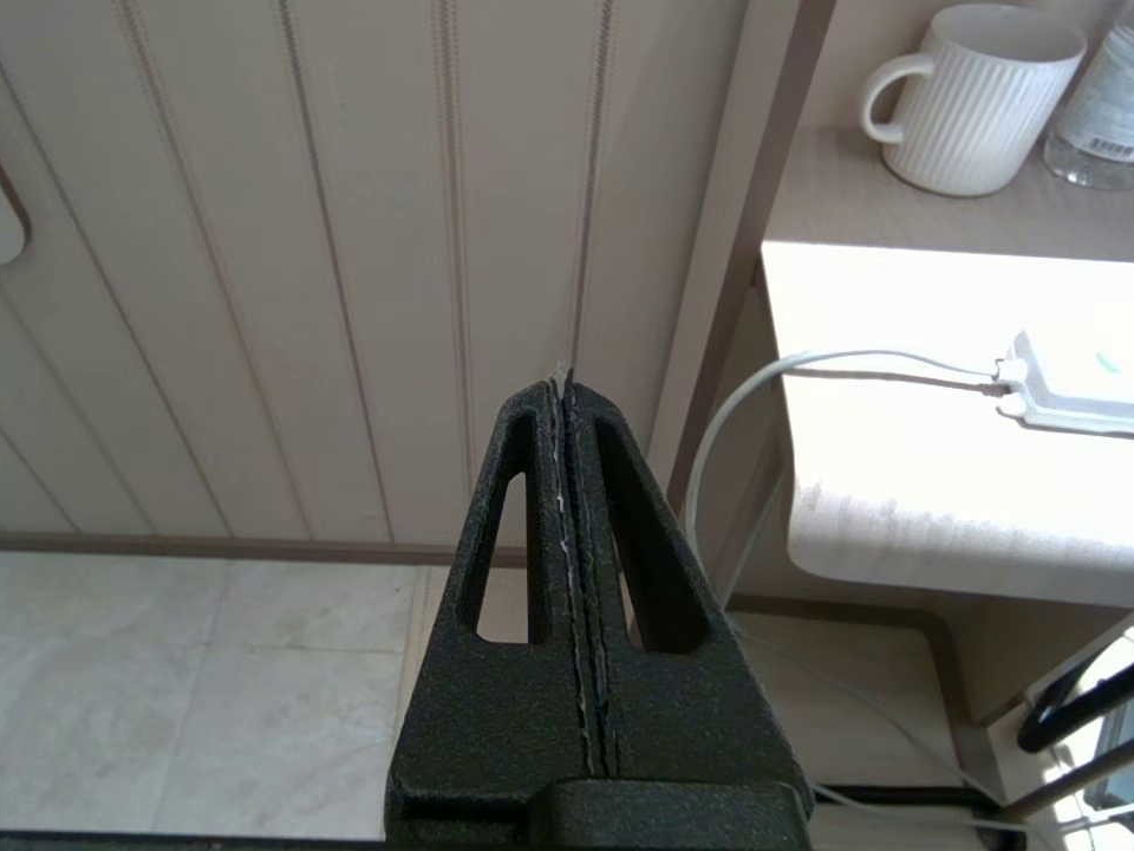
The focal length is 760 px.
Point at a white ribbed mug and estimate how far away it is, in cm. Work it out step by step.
Pixel: (990, 69)
Endpoints: (905, 55), (1038, 132)
Size in pixels = sqrt((1038 - 905)^2 + (132 - 55)^2) = 154 px
True size: about 9.4 cm
Distance = focal length * true size / size in pixels = 760 * 9.4 / 154 = 46.4 cm
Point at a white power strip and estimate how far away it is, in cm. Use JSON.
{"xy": [1132, 388], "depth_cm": 35.1}
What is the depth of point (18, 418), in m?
0.870
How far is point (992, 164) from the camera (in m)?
0.469
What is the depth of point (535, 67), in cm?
55.0
